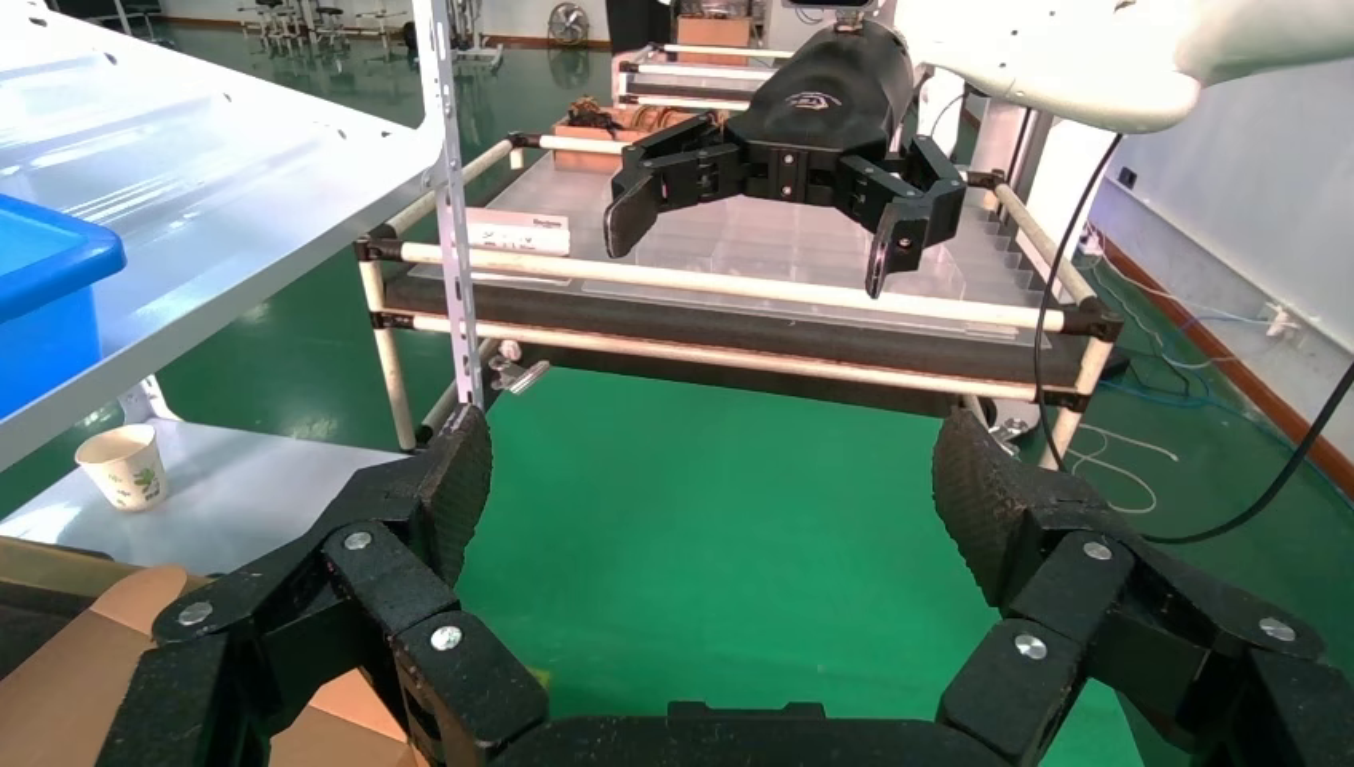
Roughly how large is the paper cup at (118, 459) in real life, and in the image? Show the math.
Real span ≈ 8.9 cm
Endpoints: (111, 431), (131, 510)
Apparent span = sqrt((131 - 111)^2 + (510 - 431)^2) = 81 px
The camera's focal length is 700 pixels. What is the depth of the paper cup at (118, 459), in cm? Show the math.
Depth = focal length * real span / apparent span = 700 * 8.9 / 81 = 76.9 cm
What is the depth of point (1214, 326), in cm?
244.5
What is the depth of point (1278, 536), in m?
1.78
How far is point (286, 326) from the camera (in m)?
2.38
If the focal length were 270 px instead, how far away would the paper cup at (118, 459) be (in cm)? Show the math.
Depth = focal length * real span / apparent span = 270 * 8.9 / 81 = 29.7 cm
